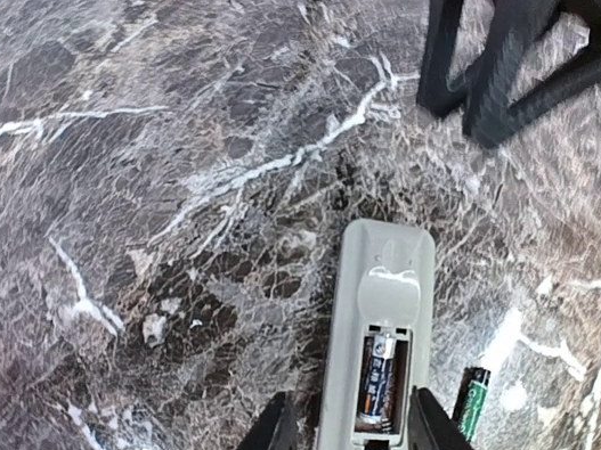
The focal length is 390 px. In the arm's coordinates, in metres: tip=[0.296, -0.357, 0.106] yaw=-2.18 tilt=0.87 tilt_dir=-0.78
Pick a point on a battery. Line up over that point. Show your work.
Battery: at (380, 368)
Where the gripper would land: (317, 392)
Gap right in the image ≈ 0.026 m
Gap up in the image ≈ 0.011 m
Image right, in the arm's axes = (cos(yaw), sin(yaw)) = (cos(-2.18), sin(-2.18)) = (-0.572, -0.820)
Image up, in the arm's axes = (-sin(yaw), cos(yaw)) = (0.820, -0.572)
Move = gap right × image right + gap up × image up = 0.026 × (-0.572, -0.820) + 0.011 × (0.820, -0.572) = (-0.006, -0.028) m
Goal = tip + move = (0.296, -0.357) + (-0.006, -0.028) = (0.290, -0.385) m
Length of the move = √((-0.006)² + (-0.028)²) = 0.029 m
Already lined up (within 0.02 m)? 0.029 ≥ 0.02, so no
